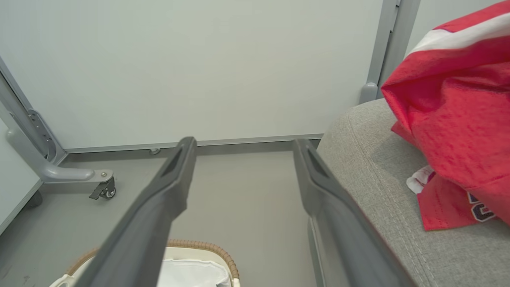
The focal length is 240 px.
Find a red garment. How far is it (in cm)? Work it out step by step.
Location: (468, 88)
Endpoints: (467, 15), (467, 224)
Size in the image = 224 - 15 = 209 px
Actual size ≈ 17.6 cm
Depth = focal length · actual size / size in the image = 240 · 17.6 / 209 = 20.2 cm
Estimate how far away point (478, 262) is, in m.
0.175
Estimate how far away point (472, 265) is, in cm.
17.6
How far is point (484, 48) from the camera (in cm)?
17.2
